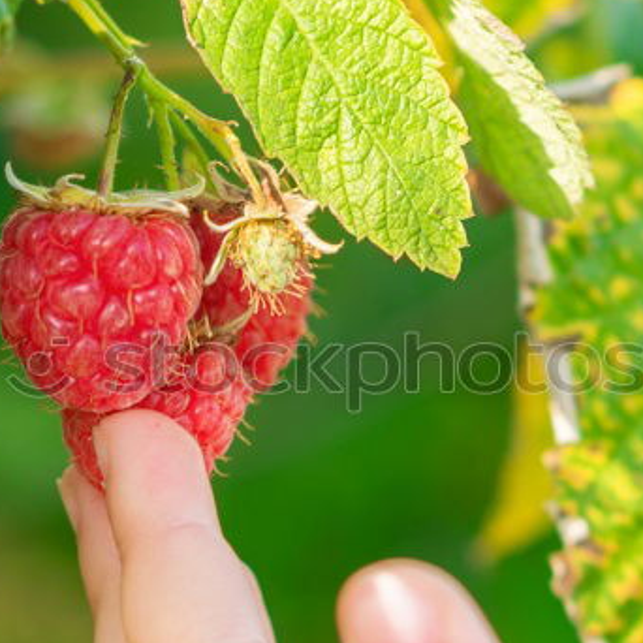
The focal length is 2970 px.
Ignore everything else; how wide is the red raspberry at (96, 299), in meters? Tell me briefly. Width-wise, the red raspberry at (96, 299) comes in at 0.020 meters.
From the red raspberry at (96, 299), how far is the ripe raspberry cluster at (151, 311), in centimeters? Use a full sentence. The ripe raspberry cluster at (151, 311) lies at a distance from the red raspberry at (96, 299) of about 0.6 centimeters.
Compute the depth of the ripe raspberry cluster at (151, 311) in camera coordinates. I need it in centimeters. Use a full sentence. Looking through the camera, the ripe raspberry cluster at (151, 311) is about 27.5 centimeters away.
